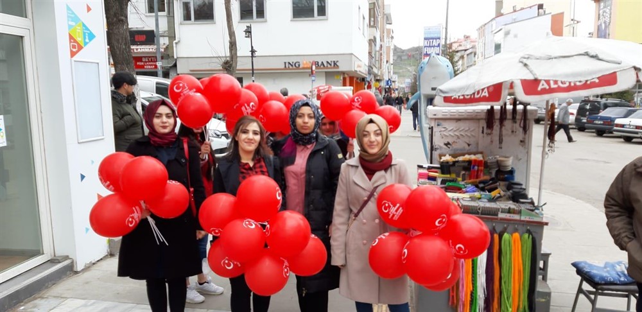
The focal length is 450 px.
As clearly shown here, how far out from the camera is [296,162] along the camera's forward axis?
10.9ft

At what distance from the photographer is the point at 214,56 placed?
2539 cm

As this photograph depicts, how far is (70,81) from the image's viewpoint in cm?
445

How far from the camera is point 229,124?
14.0ft

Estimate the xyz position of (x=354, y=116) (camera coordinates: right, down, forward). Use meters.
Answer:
(0.32, -0.39, 4.38)

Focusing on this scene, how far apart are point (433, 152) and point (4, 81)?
473cm

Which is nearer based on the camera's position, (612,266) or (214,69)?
(612,266)

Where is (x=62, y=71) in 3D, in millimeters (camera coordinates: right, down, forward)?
(-2522, -824, 4363)

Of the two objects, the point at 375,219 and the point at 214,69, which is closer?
the point at 375,219

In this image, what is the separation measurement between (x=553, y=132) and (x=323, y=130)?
2.82 meters

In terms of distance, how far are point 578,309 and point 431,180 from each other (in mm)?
1857

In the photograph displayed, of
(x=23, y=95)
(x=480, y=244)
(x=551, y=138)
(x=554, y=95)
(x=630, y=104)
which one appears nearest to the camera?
(x=480, y=244)

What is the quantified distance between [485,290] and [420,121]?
4914 millimetres

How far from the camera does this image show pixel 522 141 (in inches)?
217

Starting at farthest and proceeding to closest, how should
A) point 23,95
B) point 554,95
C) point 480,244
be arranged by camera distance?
1. point 23,95
2. point 554,95
3. point 480,244

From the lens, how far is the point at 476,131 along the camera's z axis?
5.66 meters

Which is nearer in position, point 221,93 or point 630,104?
point 221,93

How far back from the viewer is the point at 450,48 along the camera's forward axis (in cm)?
4675

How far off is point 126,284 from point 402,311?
2.92 meters

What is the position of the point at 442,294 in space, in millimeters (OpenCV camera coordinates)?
(1016, 1155, 3732)

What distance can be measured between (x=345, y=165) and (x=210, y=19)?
24548 millimetres

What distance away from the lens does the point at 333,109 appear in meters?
4.65

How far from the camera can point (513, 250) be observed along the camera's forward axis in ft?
11.8
